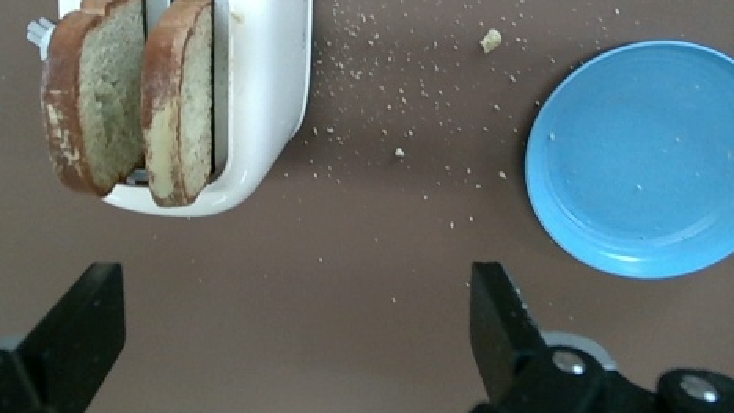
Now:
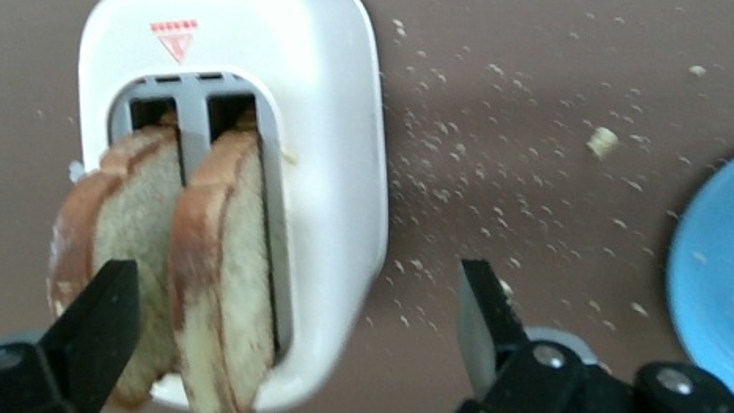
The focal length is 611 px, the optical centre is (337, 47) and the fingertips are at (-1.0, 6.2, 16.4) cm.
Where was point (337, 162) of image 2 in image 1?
[273, 27]
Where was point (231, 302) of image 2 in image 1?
[185, 118]
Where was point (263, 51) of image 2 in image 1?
out of view
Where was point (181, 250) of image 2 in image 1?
[152, 70]
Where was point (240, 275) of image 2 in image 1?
[192, 102]
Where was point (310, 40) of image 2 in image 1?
out of view
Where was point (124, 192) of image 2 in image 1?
[103, 29]
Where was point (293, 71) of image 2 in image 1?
out of view
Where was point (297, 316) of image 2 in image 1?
[232, 144]
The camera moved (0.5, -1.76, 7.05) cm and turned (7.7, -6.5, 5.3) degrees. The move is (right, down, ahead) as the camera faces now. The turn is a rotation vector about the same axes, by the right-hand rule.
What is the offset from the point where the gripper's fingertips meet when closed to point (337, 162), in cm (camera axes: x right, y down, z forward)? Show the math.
In image 1: (273, 27)
Lens distortion: small
Without the rotation = (273, 27) rotated by (-7.7, 6.5, -5.3) degrees = (345, 112)
Parallax in y = 112 - 162 = -50 px
Pixels from centre = 112 - 47 = 65 px
Depth = (focal length · move down - pixels from centre · move ahead) / parallax = (611 · (-1.76) - 65 · 7.05) / (-50) = (-1075.36 - 458.25) / (-50) = -1533.61 / (-50) = 30.7 cm
Right of the camera = (x - centre x) · depth / focal length = (337 - 337) · 30.7 / 611 = 0.0 cm
Down from the camera = (y - centre y) · depth / focal length = (162 - 47) · 30.7 / 611 = 5.8 cm
From the fingertips = (right, down, depth) - fingertips = (0.0, 5.8, 30.7) - (-1.0, 6.2, 16.4) = (1.0, -0.4, 14.3) cm
Is that point where the fingertips would close? no
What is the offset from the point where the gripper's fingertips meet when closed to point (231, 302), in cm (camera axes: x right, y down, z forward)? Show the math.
In image 1: (185, 118)
Lens distortion: small
Without the rotation = (185, 118) rotated by (-7.7, 6.5, -5.3) degrees = (265, 211)
Parallax in y = 211 - 302 = -91 px
Pixels from centre = 211 - 47 = 164 px
Depth = (focal length · move down - pixels from centre · move ahead) / parallax = (611 · (-1.76) - 164 · 7.05) / (-91) = (-1075.36 - 1156.2) / (-91) = -2231.56 / (-91) = 24.5 cm
Right of the camera = (x - centre x) · depth / focal length = (231 - 337) · 24.5 / 611 = -4.3 cm
Down from the camera = (y - centre y) · depth / focal length = (302 - 47) · 24.5 / 611 = 10.2 cm
From the fingertips = (right, down, depth) - fingertips = (-4.3, 10.2, 24.5) - (-1.0, 6.2, 16.4) = (-3.3, 4.0, 8.1) cm
Is that point where the fingertips would close? no
